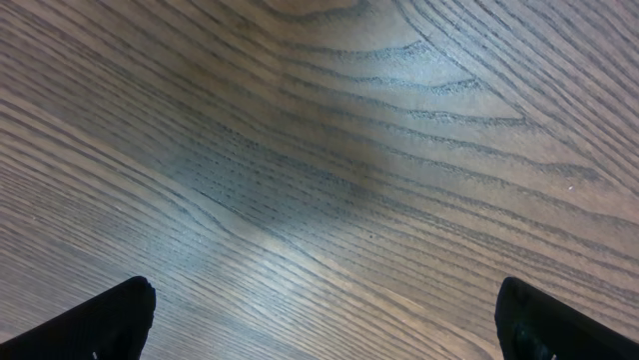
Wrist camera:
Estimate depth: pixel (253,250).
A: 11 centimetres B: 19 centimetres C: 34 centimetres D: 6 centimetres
B
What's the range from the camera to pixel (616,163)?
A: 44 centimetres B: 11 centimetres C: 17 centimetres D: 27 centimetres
C
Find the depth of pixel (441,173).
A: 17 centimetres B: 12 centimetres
A
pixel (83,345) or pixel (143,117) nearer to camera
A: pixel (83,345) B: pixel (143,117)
A
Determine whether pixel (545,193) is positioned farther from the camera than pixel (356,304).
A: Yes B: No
B
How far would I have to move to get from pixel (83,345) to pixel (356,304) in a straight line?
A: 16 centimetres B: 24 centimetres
A
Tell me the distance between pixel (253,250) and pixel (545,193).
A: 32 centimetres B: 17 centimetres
B
